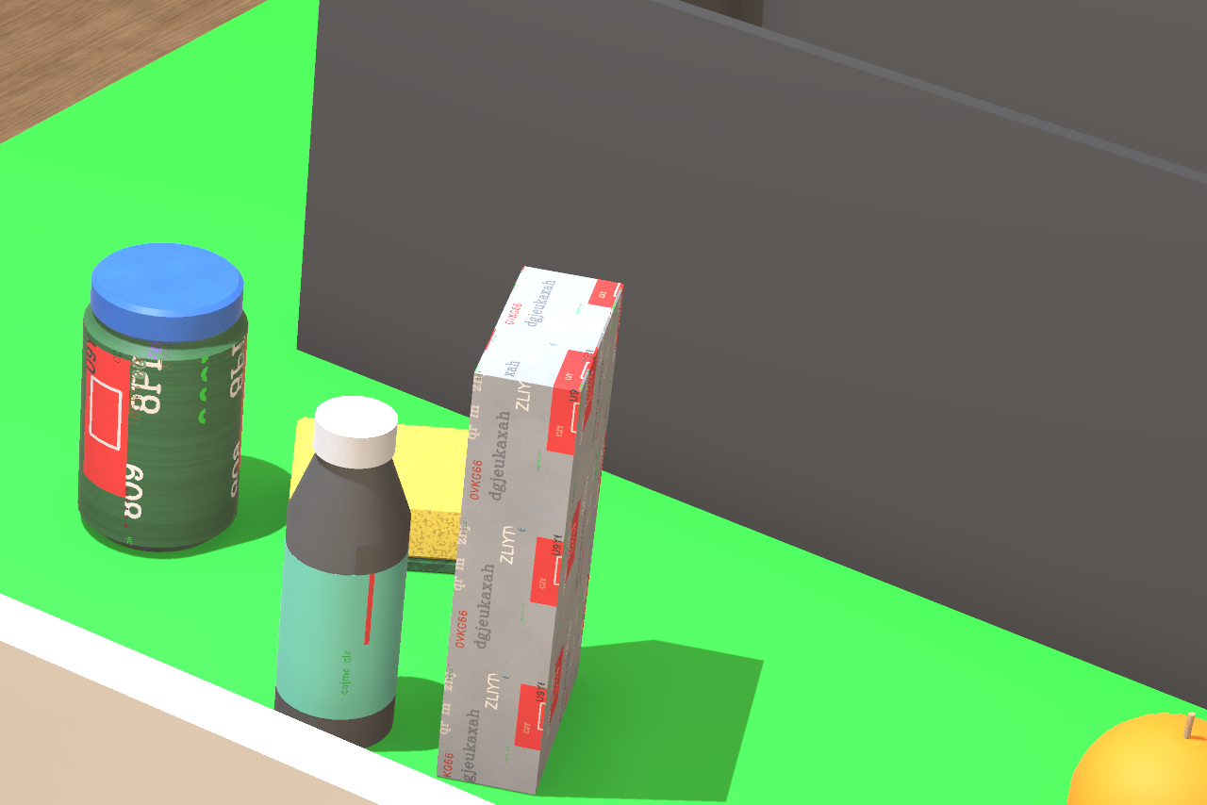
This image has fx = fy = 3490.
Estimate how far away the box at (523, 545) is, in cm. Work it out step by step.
True size ≈ 19.3 cm
Edge pixels: (495, 786), (555, 272)
Apparent size = √((555 - 495)² + (786 - 272)²) = 517 px
Depth = focal length × true size / apparent size = 3490 × 19.3 / 517 = 130.3 cm
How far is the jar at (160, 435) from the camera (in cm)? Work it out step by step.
True size ≈ 12.4 cm
Edge pixels: (156, 552), (168, 244)
Apparent size = √((168 - 156)² + (552 - 244)²) = 308 px
Depth = focal length × true size / apparent size = 3490 × 12.4 / 308 = 140.5 cm
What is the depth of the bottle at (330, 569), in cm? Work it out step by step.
True size ≈ 4.5 cm
Edge pixels: (282, 566), (406, 575)
Apparent size = √((406 - 282)² + (575 - 566)²) = 124 px
Depth = focal length × true size / apparent size = 3490 × 4.5 / 124 = 126.7 cm
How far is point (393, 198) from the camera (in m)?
1.509
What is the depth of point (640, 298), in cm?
146.1
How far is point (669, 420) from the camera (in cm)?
147.9
